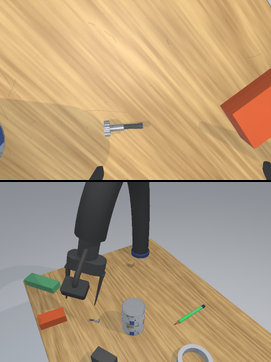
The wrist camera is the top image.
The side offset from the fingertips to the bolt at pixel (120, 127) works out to 52 millimeters left.
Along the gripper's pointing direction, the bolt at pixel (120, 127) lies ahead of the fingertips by 93 millimeters.
